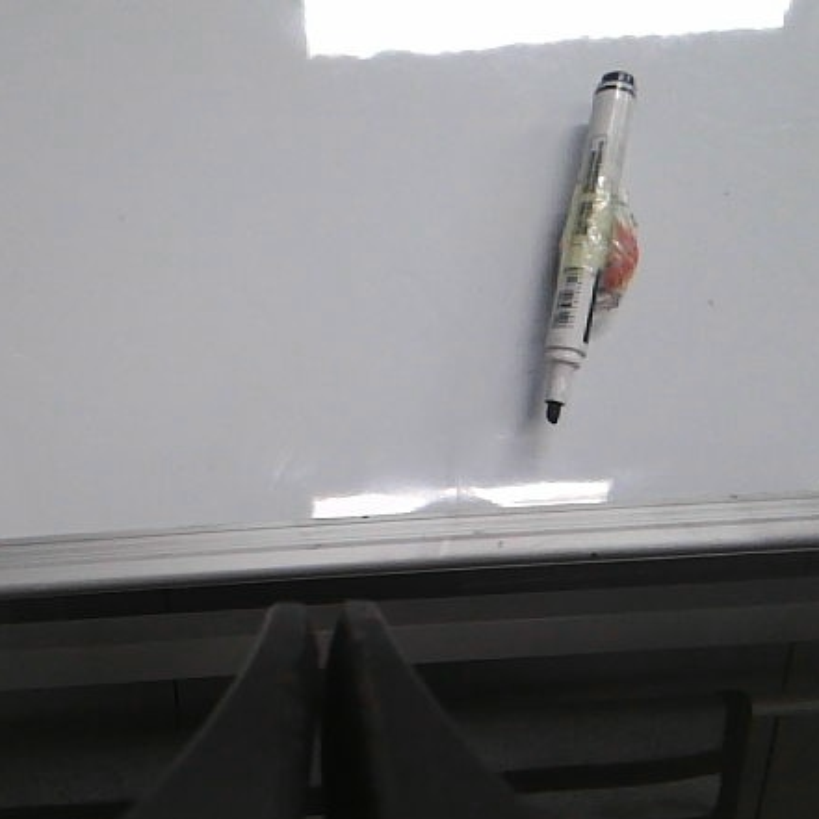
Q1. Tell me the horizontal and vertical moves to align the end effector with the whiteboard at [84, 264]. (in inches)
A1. left by 3.3 inches; up by 0.1 inches

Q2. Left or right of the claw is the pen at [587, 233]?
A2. right

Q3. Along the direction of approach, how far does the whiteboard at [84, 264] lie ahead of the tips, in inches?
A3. 9.6 inches

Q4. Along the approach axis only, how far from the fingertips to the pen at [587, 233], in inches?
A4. 9.2 inches

